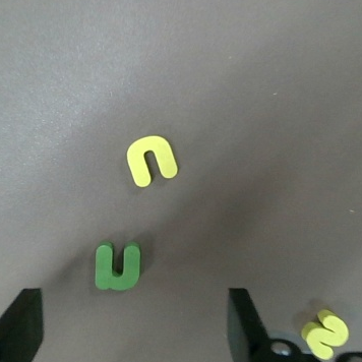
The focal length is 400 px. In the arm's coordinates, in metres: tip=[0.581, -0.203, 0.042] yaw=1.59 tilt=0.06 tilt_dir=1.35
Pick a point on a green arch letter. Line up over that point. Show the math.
Green arch letter: pixel (118, 266)
Going straight down, the gripper lands at: (135, 263)
Error right in the image ≈ -0.009 m
Error up in the image ≈ -0.003 m
Image right, in the arm's axes = (cos(yaw), sin(yaw)) = (cos(1.59), sin(1.59)) = (-0.019, 1.000)
Image up, in the arm's axes = (-sin(yaw), cos(yaw)) = (-1.000, -0.019)
Move = error right × image right + error up × image up = -0.009 × (-0.019, 1.000) + (-0.003) × (-1.000, -0.019) = (0.003, -0.009) m
Target = tip + move = (0.581, -0.203) + (0.003, -0.009) = (0.584, -0.212) m
Distance to move = √(0.003² + (-0.009)²) = 0.009 m
Lined up before moving (within 0.02 m)? 0.009 < 0.02, so yes
